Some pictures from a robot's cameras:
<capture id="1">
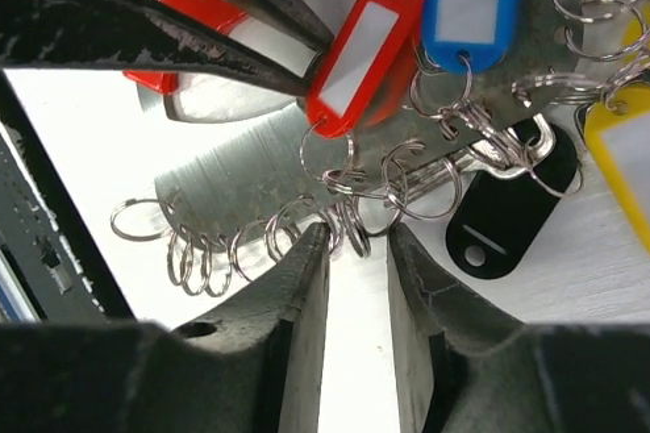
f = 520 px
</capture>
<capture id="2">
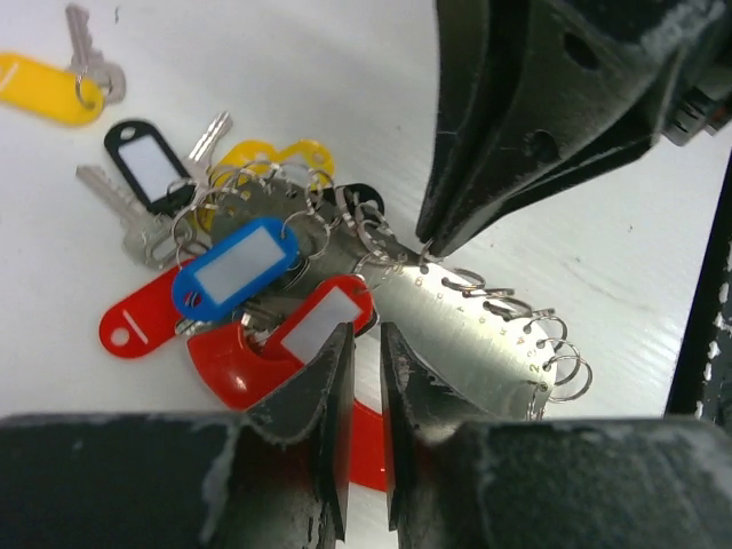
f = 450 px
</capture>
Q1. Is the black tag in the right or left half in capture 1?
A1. right

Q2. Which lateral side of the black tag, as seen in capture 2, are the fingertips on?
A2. right

